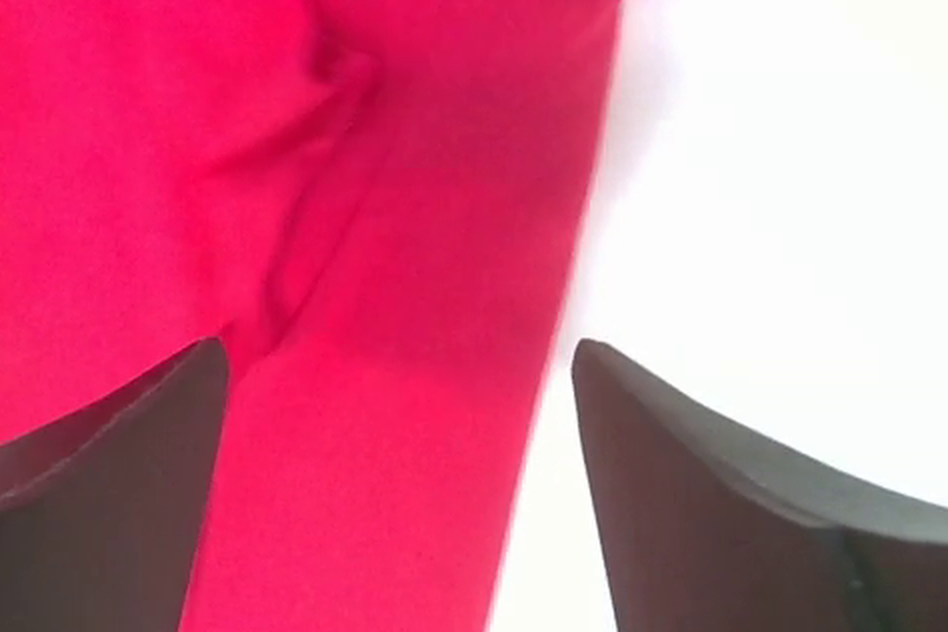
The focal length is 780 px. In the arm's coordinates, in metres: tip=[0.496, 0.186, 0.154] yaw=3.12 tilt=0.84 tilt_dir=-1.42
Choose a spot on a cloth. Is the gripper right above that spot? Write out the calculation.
Cloth: at (281, 45)
Where the gripper would land: (467, 305)
Gap right in the picture ≈ -0.060 m
Gap up in the picture ≈ 0.087 m
Picture right, in the arm's axes = (cos(yaw), sin(yaw)) = (cos(3.12), sin(3.12)) = (-1.000, 0.022)
Picture up, in the arm's axes = (-sin(yaw), cos(yaw)) = (-0.022, -1.000)
Move = gap right × picture right + gap up × picture up = -0.060 × (-1.000, 0.022) + 0.087 × (-0.022, -1.000) = (0.058, -0.088) m
Target = tip + move = (0.496, 0.186) + (0.058, -0.088) = (0.554, 0.098) m
Length of the move = √(0.058² + (-0.088)²) = 0.105 m
Lined up (within 0.02 m)? 0.105 ≥ 0.02, so no
